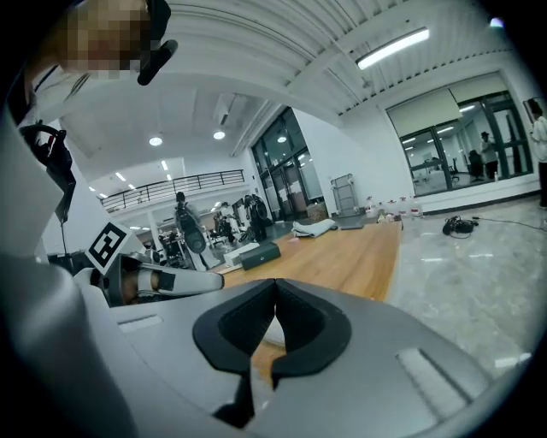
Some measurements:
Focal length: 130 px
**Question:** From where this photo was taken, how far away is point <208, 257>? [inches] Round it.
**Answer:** ~86 inches

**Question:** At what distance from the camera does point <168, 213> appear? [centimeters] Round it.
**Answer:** ~450 centimeters

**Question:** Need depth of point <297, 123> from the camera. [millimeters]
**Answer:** ~3974 millimeters

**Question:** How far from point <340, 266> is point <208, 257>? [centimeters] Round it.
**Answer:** ~239 centimeters

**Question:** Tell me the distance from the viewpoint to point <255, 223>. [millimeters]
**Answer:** ~3255 millimeters

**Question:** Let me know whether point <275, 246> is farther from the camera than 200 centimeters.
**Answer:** No

